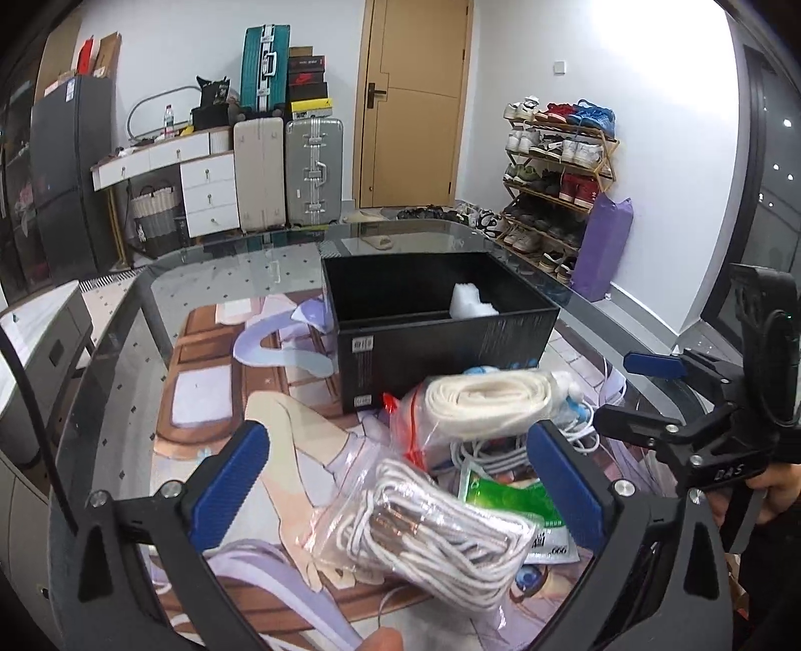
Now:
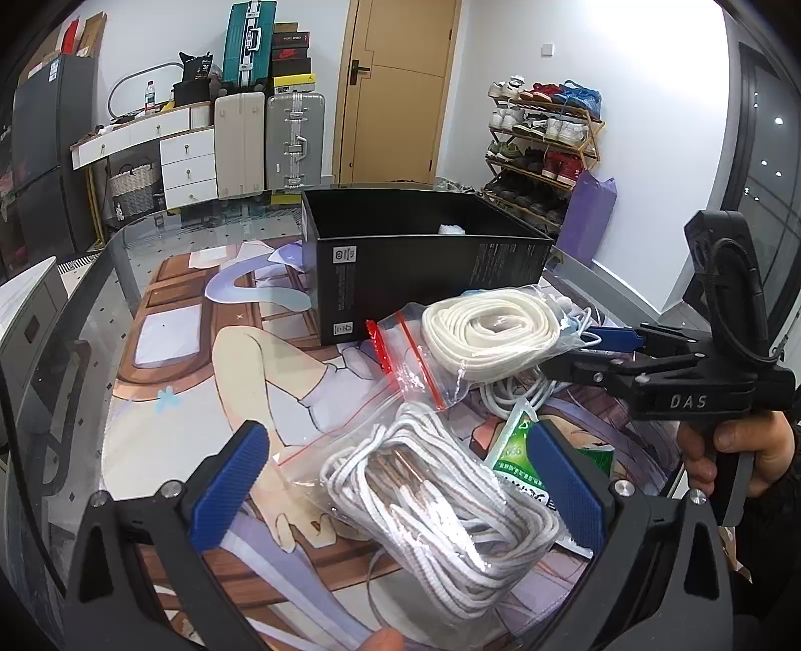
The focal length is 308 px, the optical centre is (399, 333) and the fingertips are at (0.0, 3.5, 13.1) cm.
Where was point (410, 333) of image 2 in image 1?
[421, 410]
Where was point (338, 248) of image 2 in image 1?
[356, 339]
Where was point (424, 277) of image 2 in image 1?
[437, 353]
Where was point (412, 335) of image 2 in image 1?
[423, 412]
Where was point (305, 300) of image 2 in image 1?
[328, 365]
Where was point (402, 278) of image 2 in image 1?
[416, 356]
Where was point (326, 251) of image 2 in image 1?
[346, 341]
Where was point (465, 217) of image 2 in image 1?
[479, 275]
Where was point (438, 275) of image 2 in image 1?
[450, 350]
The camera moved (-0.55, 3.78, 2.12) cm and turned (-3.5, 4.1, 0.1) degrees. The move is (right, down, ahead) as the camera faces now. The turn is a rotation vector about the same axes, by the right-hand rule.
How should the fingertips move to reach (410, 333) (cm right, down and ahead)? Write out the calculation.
Same point in image 1: (421, 410)
Lens distortion: small
With the camera's turn undone = (421, 410) rotated by (3.5, -4.1, -0.1) degrees = (399, 390)
Shift in y = 390 - 333 = 57 px
Pixels from centre = 390 - 333 = 57 px
Depth = (focal length × move down - pixels from centre × move ahead) / shift = (308 × 3.78 - 57 × 2.12) / 57 = (1164.24 - 120.84) / 57 = 1043.4 / 57 = 18.3 cm
Right of the camera = (x - centre x) × depth / focal length = (410 - 399) × 18.3 / 308 = 0.7 cm
Down from the camera = (y - centre y) × depth / focal length = (333 - 333) × 18.3 / 308 = 0.0 cm
From the fingertips = (right, down, depth) - fingertips = (0.7, 0.0, 18.3) - (0.0, 3.5, 13.1) = (0.7, -3.5, 5.2) cm
Would closing now pinch that exact spot? no
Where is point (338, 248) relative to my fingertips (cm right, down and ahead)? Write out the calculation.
Same point in image 1: (356, 339)
Lens distortion: small
With the camera's turn undone = (356, 339) rotated by (3.5, -4.1, -0.1) degrees = (333, 320)
Shift in y = 320 - 248 = 72 px
Pixels from centre = 320 - 333 = -13 px
Depth = (focal length × move down - pixels from centre × move ahead) / shift = (308 × 3.78 - (-13) × 2.12) / 72 = (1164.24 - (-27.56)) / 72 = 1191.8 / 72 = 16.6 cm
Right of the camera ≈ -3.4 cm
Down from the camera ≈ -4.8 cm
From the fingertips = (right, down, depth) - fingertips = (-3.4, -4.8, 16.6) - (0.0, 3.5, 13.1) = (-3.4, -8.3, 3.5) cm
Would closing now pinch that exact spot? no
